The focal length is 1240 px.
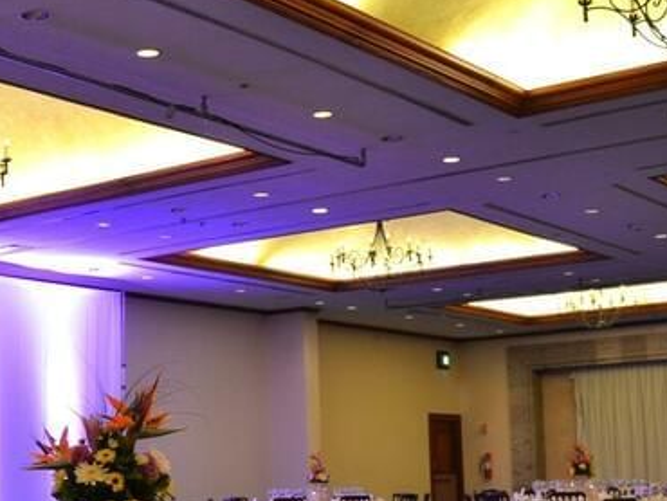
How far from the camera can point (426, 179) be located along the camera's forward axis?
36.0 ft

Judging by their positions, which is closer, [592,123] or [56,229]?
[592,123]

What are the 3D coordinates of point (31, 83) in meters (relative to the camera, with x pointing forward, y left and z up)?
(8.10, 1.98, 1.10)

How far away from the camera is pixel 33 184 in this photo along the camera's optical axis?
12.0 meters

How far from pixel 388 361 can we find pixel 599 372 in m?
3.89

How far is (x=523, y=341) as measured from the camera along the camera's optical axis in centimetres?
2307

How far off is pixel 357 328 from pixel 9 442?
25.1 ft

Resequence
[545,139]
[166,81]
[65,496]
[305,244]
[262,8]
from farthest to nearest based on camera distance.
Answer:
1. [305,244]
2. [545,139]
3. [166,81]
4. [262,8]
5. [65,496]

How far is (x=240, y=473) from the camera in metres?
18.5

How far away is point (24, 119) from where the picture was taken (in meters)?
11.2

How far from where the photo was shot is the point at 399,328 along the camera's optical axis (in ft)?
71.0

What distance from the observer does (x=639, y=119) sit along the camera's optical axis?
368 inches

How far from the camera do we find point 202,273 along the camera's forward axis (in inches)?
606

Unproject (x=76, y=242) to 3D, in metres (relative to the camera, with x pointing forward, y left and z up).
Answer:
(13.19, 2.76, 0.09)

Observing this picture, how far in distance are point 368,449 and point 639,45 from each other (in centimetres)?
1303

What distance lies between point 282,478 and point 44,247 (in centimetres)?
686

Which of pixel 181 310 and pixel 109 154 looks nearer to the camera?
pixel 109 154

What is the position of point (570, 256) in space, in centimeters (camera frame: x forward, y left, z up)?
(1540, -285, -9)

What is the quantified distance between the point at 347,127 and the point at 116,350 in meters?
8.07

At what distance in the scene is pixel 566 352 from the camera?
74.2ft

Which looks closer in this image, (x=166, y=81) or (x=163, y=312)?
(x=166, y=81)

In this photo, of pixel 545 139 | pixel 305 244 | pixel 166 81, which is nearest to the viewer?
pixel 166 81

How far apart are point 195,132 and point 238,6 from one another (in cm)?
251
